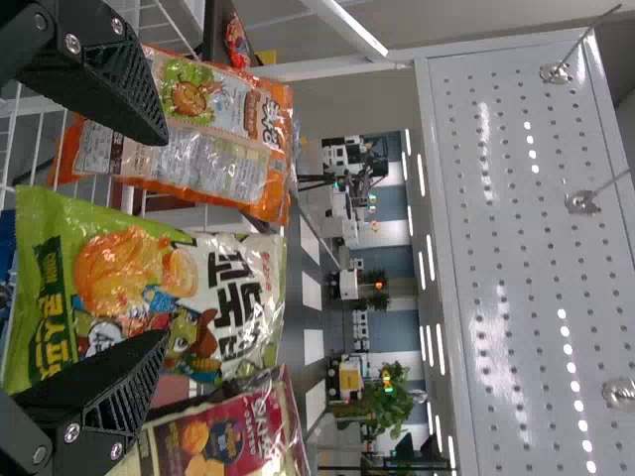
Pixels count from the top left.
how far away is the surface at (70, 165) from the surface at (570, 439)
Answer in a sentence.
In the real scene, the surface at (570, 439) and the surface at (70, 165) are separated by 51.1 centimeters, point to point.

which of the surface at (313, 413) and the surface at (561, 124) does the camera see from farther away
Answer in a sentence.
Of the two, the surface at (313, 413) and the surface at (561, 124), the farther is the surface at (313, 413).

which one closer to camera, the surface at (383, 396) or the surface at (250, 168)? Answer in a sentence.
When the surface at (383, 396) and the surface at (250, 168) are compared by distance to the camera, the closer is the surface at (250, 168).

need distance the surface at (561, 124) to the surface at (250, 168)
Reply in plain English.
Straight-line distance, the surface at (561, 124) to the surface at (250, 168): 32.5 centimeters.

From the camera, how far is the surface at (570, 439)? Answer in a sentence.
The depth at the surface at (570, 439) is 33.4 centimeters.

